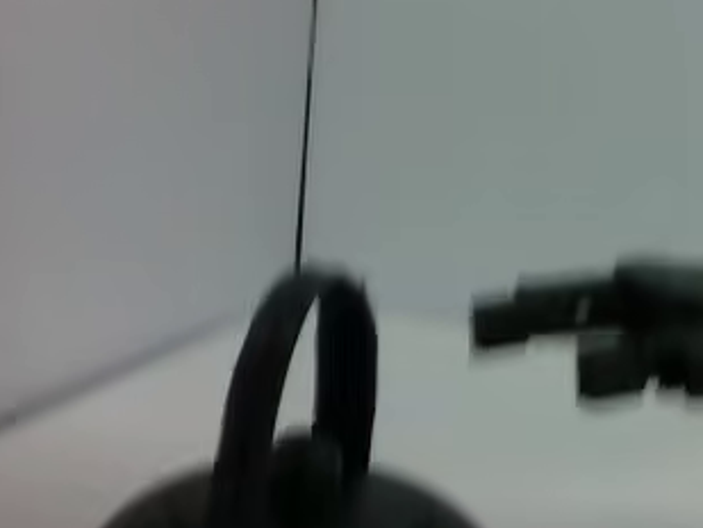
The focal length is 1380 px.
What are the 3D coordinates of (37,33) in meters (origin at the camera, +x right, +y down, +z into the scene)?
(-0.148, -0.110, 0.666)

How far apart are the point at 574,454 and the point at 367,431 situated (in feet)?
0.956

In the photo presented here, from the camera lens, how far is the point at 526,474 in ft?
2.174

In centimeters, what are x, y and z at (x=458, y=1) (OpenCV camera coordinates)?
(6.8, -16.7, 87.2)

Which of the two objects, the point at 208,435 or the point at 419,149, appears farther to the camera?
the point at 419,149

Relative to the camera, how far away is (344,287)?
0.403 metres

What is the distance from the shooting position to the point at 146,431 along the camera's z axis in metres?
0.695

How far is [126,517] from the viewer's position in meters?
0.401

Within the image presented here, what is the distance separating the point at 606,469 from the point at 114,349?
0.277 metres

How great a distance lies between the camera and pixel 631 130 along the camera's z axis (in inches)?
33.19

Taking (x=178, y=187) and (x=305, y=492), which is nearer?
(x=305, y=492)

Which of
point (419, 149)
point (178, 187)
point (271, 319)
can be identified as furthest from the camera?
point (419, 149)

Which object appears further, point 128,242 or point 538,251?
point 538,251

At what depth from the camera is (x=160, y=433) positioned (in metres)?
0.693

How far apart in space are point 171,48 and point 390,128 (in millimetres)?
187

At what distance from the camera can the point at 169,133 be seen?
2.565 ft

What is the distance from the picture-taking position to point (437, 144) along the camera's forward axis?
895mm

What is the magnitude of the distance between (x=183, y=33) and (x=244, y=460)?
46.3 cm

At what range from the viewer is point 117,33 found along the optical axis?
0.722 m

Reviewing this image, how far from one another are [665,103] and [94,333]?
1.191ft

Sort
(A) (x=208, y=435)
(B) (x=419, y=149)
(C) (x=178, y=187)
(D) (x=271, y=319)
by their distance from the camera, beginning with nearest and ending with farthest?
1. (D) (x=271, y=319)
2. (A) (x=208, y=435)
3. (C) (x=178, y=187)
4. (B) (x=419, y=149)

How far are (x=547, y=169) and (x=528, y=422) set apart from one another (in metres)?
0.199

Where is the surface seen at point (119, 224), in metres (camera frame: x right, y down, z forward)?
(-0.124, -0.022, 0.754)
